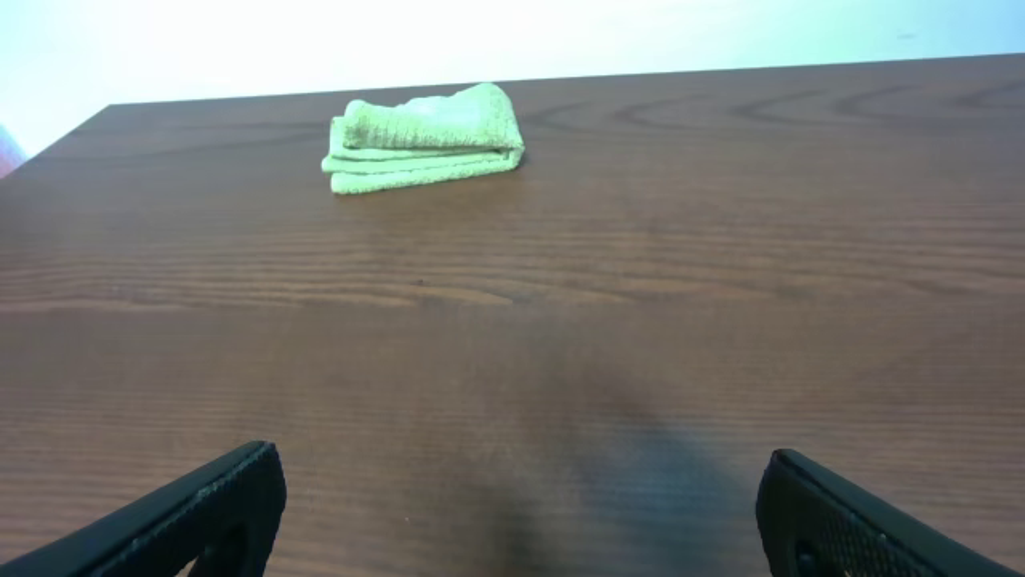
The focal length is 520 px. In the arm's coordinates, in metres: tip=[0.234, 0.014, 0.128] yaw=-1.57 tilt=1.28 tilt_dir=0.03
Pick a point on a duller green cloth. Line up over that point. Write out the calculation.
Duller green cloth: at (436, 138)
Where the gripper would land: below the picture
Error right in the picture ≈ -0.077 m
Error up in the picture ≈ 0.353 m
Picture right, in the arm's axes = (cos(yaw), sin(yaw)) = (cos(-1.57), sin(-1.57)) = (0.001, -1.000)
Picture up, in the arm's axes = (-sin(yaw), cos(yaw)) = (1.000, 0.001)
Move = error right · picture right + error up · picture up = -0.077 · (0.001, -1.000) + 0.353 · (1.000, 0.001) = (0.353, 0.077) m
Goal = tip + move = (0.234, 0.014) + (0.353, 0.077) = (0.587, 0.091) m
Distance to move = √(0.353² + 0.077²) = 0.361 m
Already lined up (within 0.02 m)? 0.361 ≥ 0.02, so no
